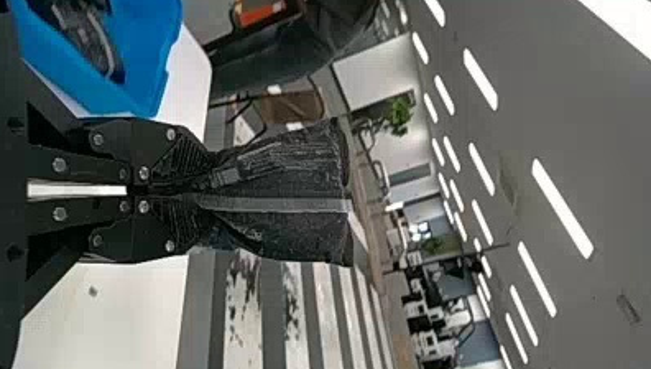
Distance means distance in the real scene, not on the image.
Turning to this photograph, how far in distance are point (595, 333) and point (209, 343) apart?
463.1 cm

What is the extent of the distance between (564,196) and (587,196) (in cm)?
53.5

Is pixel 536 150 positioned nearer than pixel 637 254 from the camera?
No

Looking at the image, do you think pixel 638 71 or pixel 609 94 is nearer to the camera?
pixel 638 71

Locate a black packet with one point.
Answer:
(285, 231)

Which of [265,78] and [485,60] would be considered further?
[485,60]

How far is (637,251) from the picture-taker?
289.8 centimetres

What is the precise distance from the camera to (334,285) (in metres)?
3.887

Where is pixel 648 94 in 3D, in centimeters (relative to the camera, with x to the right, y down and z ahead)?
(208.4, -57.9, 229.1)

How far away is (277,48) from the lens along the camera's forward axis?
66.58 inches

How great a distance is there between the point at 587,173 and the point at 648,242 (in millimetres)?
798

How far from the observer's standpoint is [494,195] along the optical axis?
274.83 inches

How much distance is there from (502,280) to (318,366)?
740.8cm

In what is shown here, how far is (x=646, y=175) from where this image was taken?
8.278ft

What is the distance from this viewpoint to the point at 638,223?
9.096 ft

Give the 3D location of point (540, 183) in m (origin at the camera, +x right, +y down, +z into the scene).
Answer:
(2.690, -0.010, 4.449)

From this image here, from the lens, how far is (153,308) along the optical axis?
446 millimetres

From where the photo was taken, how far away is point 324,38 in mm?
1622
